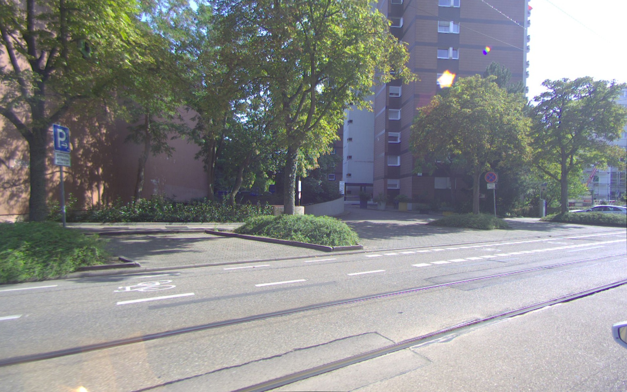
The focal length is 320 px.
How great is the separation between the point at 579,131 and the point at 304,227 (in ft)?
74.5

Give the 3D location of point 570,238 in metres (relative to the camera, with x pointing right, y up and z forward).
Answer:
(10.36, -1.57, 13.08)

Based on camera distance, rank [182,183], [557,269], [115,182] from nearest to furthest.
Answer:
[557,269] < [115,182] < [182,183]

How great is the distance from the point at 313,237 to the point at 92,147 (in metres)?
14.4

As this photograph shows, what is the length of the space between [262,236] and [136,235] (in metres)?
4.37

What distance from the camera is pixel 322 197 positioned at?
30.6 m

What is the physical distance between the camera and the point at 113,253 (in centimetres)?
743

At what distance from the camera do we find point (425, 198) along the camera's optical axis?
3425 centimetres

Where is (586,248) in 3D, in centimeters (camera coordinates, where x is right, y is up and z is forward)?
(868, -154, 1030)

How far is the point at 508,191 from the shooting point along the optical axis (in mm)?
28136

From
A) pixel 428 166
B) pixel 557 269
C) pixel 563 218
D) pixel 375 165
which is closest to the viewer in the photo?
pixel 557 269

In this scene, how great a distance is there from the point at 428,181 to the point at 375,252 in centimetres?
2851

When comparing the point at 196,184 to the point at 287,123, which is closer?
the point at 287,123

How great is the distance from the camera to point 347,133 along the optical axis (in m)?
51.5

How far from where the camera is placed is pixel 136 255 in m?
7.84

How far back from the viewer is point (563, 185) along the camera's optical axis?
3123cm

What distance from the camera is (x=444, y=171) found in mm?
35486

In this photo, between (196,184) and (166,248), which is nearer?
(166,248)

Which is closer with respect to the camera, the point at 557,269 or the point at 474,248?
the point at 557,269

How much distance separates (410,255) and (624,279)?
4193 millimetres

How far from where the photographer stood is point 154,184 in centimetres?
2548

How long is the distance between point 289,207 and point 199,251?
191 inches

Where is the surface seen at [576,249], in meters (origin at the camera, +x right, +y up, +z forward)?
(8.24, -1.53, 10.15)
